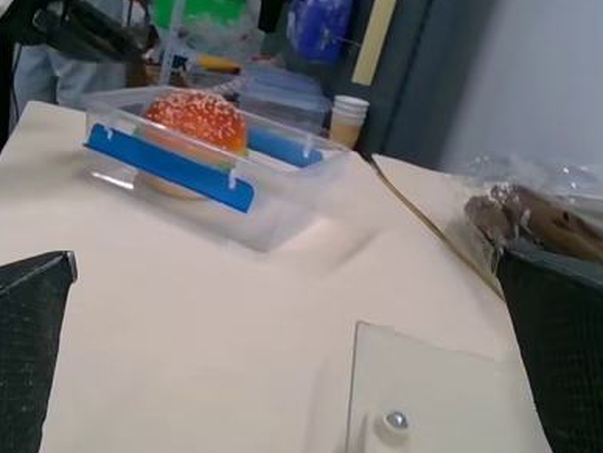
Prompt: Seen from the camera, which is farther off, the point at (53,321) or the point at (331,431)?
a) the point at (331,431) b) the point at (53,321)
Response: a

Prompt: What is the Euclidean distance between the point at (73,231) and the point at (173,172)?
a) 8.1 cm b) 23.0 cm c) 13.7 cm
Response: a

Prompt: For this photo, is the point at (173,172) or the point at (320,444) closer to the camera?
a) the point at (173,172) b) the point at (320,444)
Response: b

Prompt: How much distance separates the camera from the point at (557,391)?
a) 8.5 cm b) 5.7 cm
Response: a

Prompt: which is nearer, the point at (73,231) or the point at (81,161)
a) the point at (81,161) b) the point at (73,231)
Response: b

